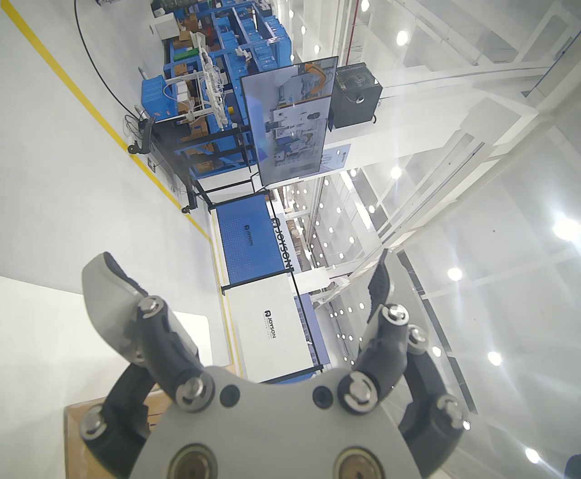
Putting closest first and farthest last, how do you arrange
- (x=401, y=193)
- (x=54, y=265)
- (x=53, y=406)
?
(x=53, y=406), (x=54, y=265), (x=401, y=193)

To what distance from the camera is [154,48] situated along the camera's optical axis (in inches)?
117.23

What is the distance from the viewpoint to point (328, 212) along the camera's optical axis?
7093mm

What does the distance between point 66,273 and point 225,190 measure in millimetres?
2815

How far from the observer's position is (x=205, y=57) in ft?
8.16

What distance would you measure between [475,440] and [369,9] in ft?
31.49

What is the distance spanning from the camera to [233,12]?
3272 millimetres

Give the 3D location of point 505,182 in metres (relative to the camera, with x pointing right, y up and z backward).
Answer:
(4.198, 1.133, -3.712)

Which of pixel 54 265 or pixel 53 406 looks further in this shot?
pixel 54 265

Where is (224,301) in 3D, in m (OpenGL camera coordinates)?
(-0.803, -0.870, -3.239)

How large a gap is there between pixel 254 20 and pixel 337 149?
255.2 centimetres

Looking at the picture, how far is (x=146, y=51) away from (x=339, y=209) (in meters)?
5.91

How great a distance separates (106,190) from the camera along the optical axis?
4.451 feet

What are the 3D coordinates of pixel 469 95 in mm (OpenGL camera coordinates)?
(2833, 2183, -2963)

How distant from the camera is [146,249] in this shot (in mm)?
1638

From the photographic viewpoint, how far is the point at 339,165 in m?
3.57

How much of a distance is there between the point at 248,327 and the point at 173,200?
1.97 metres

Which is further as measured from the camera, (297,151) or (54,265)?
(297,151)

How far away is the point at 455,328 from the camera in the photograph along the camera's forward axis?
478.3 cm

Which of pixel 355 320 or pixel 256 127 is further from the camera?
pixel 355 320

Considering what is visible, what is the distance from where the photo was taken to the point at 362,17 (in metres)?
4.19

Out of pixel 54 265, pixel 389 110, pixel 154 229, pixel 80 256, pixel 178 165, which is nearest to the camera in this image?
pixel 54 265

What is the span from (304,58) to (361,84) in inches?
157.14
